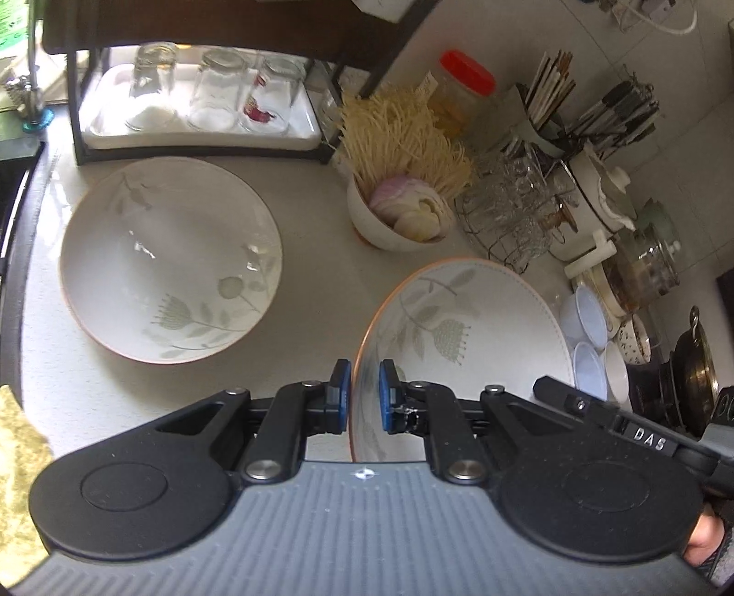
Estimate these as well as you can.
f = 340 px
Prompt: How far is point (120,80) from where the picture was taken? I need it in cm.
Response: Estimated at 26.5 cm.

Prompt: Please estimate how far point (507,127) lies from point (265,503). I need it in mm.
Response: Estimated: 596 mm.

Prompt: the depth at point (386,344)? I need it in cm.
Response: 17.2 cm, roughly.

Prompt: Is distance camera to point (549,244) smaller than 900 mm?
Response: yes

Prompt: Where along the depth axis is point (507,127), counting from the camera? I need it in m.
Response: Approximately 0.496 m.

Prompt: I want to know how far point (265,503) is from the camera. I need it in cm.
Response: About 4.9 cm from the camera.

